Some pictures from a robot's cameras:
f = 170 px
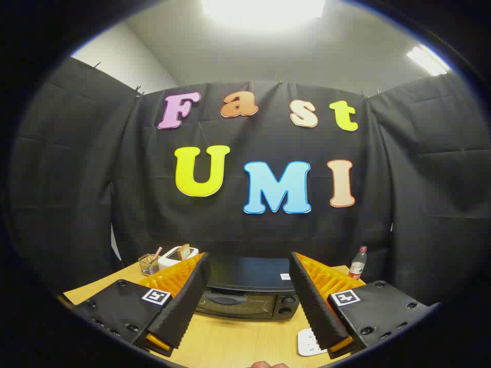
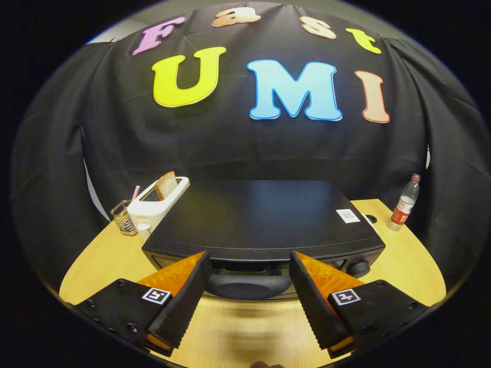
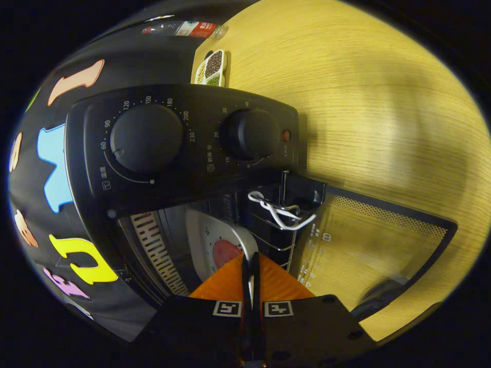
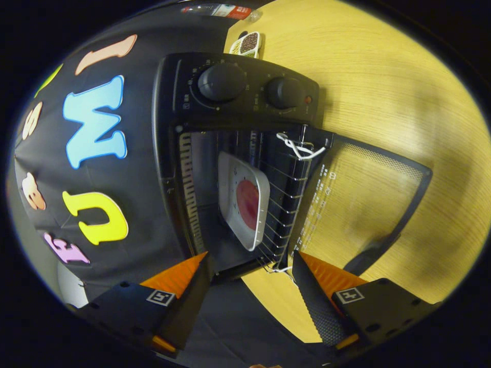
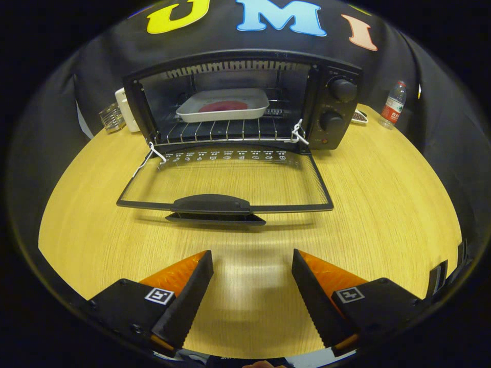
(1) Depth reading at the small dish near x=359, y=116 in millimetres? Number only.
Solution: 392
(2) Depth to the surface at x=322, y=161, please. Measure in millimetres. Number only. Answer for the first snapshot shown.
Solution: 837
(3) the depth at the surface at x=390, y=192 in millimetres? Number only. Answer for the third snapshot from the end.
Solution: 100
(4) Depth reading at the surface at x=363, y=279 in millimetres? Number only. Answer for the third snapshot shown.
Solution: 117
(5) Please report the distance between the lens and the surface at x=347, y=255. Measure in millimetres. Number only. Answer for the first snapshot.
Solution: 768
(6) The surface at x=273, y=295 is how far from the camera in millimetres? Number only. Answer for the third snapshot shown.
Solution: 74
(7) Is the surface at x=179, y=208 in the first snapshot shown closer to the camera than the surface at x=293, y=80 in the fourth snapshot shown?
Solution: no
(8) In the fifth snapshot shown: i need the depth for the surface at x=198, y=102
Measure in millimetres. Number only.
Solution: 298
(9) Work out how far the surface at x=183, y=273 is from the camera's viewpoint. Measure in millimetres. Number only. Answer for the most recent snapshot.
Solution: 98
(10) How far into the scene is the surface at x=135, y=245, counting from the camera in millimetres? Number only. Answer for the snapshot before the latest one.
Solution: 599
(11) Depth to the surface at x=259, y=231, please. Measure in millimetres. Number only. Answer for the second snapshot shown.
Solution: 194
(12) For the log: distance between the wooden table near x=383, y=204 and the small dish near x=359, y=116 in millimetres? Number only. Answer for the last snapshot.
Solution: 382
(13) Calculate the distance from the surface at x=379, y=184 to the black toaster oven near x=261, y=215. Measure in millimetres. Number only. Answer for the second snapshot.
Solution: 767
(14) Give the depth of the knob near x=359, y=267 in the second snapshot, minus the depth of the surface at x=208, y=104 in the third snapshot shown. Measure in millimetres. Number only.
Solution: 51
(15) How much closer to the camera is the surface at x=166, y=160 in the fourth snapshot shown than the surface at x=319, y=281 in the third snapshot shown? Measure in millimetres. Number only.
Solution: 45
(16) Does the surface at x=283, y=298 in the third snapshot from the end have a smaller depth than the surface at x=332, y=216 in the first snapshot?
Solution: yes
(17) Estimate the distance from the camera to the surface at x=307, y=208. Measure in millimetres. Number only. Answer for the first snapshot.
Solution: 814
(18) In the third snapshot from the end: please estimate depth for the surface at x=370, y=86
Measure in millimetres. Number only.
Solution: 91
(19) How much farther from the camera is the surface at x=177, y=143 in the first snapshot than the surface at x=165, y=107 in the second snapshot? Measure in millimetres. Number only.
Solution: 340
